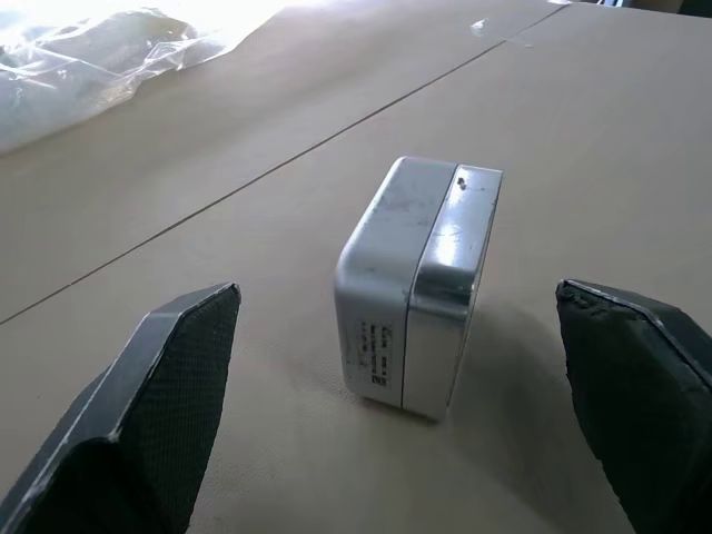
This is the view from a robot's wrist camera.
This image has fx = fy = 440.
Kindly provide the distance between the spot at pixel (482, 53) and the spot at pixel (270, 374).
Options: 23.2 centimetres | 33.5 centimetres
23.2 centimetres

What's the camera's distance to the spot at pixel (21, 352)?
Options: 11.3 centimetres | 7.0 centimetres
11.3 centimetres

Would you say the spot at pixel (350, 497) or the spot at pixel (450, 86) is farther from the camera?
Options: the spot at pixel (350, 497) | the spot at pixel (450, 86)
the spot at pixel (450, 86)

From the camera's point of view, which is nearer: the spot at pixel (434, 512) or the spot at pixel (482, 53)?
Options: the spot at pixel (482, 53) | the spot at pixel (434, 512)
the spot at pixel (434, 512)

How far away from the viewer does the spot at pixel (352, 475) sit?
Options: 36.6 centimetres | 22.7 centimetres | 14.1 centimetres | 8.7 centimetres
8.7 centimetres

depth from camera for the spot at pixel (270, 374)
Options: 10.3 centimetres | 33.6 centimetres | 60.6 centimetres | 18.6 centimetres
10.3 centimetres

